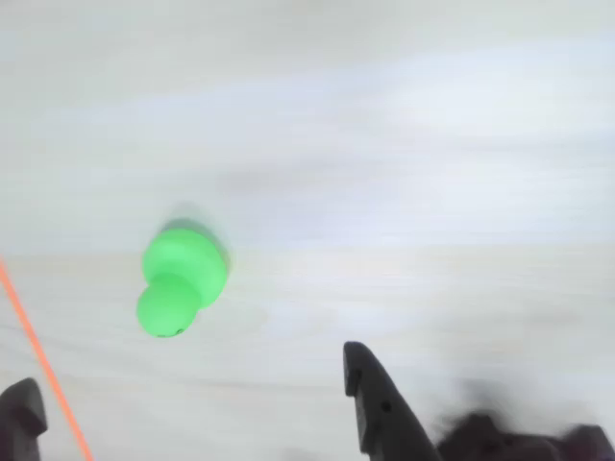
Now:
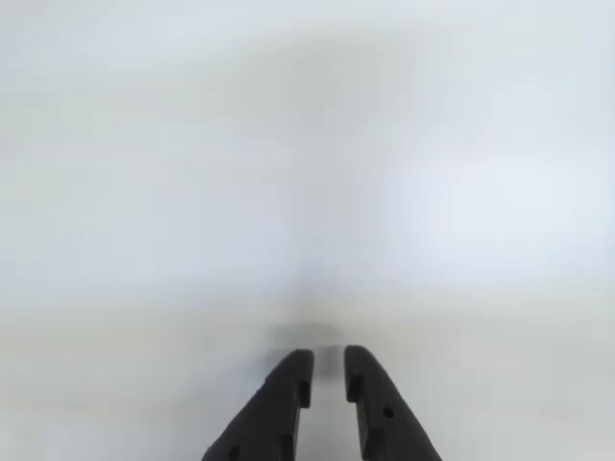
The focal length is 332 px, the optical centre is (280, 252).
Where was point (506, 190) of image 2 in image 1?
out of view
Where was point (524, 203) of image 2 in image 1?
out of view
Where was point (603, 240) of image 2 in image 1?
out of view
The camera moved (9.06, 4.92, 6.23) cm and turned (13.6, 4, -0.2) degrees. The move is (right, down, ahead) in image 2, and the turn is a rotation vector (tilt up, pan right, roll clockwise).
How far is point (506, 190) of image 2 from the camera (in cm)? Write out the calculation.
Same point in image 1: out of view, so can't triangulate
Depth ≈ 12.1 cm
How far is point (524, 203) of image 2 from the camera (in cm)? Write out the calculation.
Same point in image 1: out of view, so can't triangulate
Depth ≈ 12.0 cm
